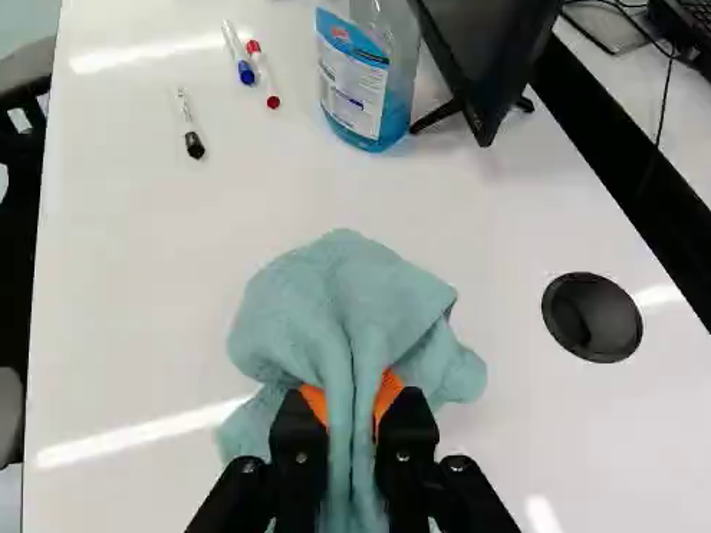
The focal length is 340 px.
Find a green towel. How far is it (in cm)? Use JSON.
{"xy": [338, 312], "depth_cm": 16.0}
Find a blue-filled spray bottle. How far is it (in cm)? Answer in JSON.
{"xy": [366, 19], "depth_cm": 28.5}
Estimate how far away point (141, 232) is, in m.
0.356
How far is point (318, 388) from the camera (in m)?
0.146
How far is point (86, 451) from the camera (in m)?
0.275
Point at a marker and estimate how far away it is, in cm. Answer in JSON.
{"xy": [273, 101], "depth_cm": 41.5}
